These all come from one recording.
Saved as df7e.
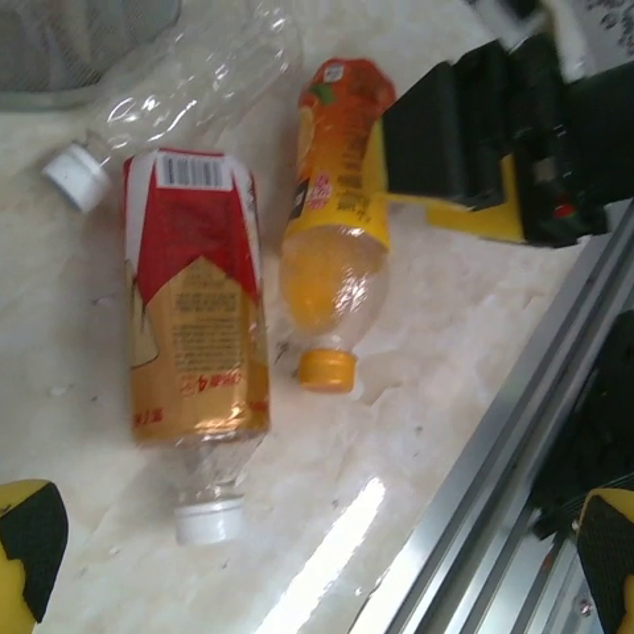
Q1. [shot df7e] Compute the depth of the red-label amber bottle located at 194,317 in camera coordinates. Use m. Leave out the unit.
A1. 0.226

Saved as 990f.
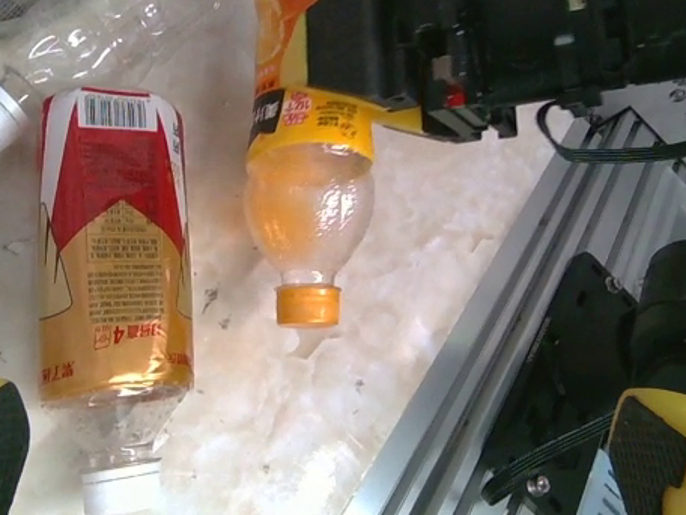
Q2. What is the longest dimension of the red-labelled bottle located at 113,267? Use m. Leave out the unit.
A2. 0.178

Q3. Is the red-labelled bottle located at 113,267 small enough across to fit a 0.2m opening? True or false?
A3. True.

